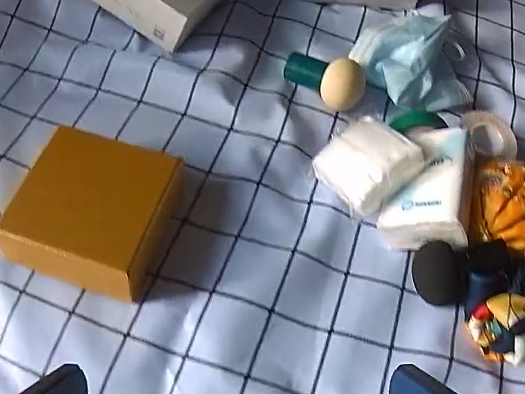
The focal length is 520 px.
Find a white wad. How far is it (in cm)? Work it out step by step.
Position in the image: (364, 165)
Endpoints: (336, 193), (399, 133)
Size in pixels = √((399 - 336)² + (193 - 133)²) = 87 px
Real size ≈ 5.2 cm
Distance = focal length · real size / size in pixels = 520 · 5.2 / 87 = 31.1 cm
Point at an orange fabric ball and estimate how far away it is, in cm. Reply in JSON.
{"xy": [517, 206], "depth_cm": 28.0}
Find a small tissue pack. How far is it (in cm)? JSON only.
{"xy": [430, 197], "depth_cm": 27.8}
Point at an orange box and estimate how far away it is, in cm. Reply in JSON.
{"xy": [89, 212], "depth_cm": 27.1}
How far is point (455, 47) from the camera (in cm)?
35.8
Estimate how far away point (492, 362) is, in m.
0.262
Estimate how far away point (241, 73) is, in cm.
36.1
